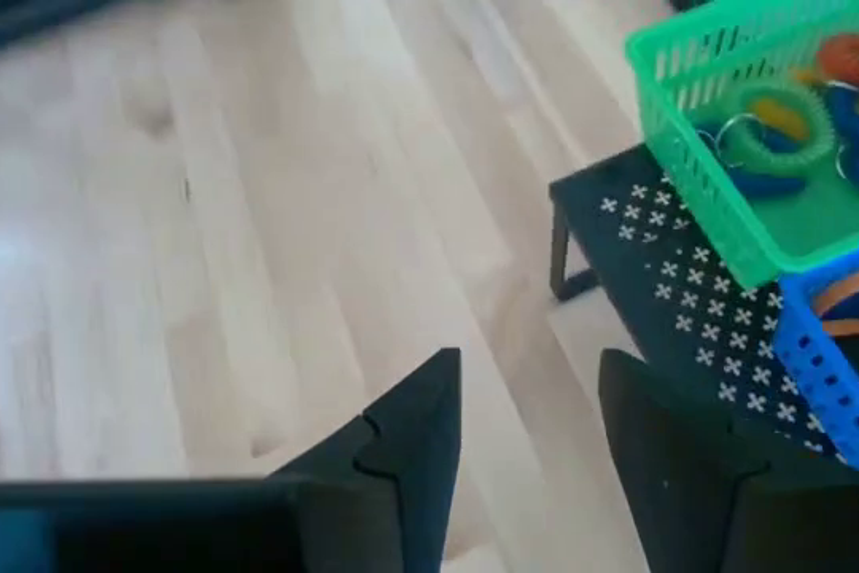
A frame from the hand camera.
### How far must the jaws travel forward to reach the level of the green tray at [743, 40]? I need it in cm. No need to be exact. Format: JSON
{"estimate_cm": 16}

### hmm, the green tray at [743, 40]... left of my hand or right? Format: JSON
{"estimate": "right"}

